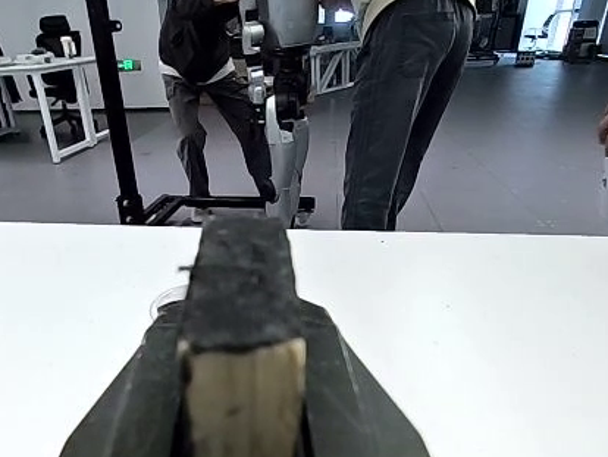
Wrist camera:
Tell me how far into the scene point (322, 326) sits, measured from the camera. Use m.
Close to 0.079m.

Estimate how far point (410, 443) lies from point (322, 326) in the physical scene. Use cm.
Close to 2.5cm.

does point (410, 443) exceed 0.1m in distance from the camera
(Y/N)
N

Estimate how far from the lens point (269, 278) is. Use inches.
About 2.7in.

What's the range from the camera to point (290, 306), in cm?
Close to 6.3cm.

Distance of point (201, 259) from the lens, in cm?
Somewhere near 7.2cm.

